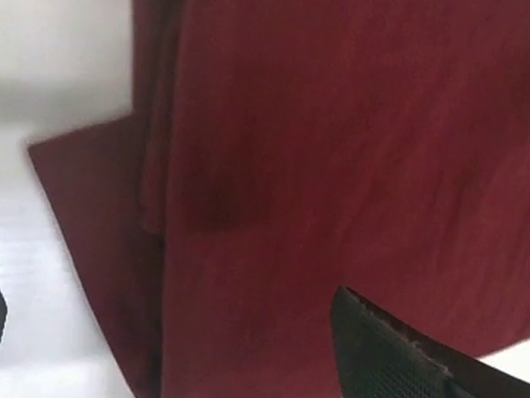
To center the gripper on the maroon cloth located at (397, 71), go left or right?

Pretty sure it's right.

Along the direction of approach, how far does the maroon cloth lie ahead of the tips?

It's 0.081 meters.

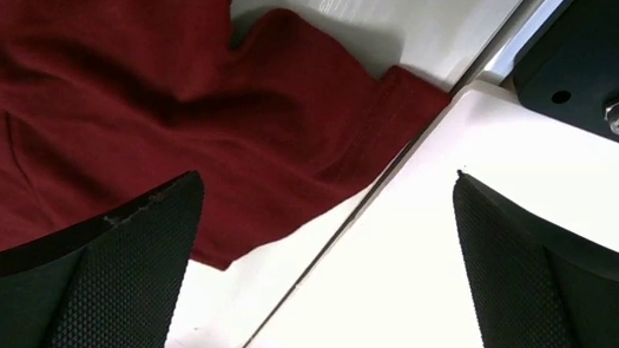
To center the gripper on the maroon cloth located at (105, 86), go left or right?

Pretty sure it's left.

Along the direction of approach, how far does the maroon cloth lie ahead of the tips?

It's 0.038 meters.

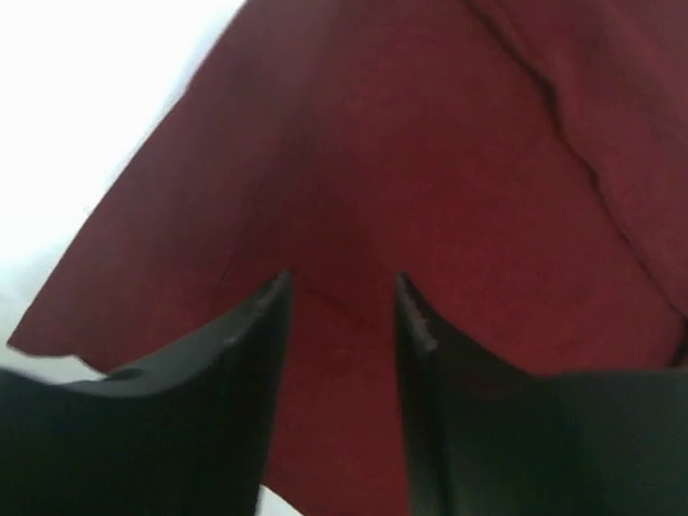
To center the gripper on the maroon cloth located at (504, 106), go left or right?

Pretty sure it's right.

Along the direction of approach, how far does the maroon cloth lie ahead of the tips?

It's 0.101 meters.

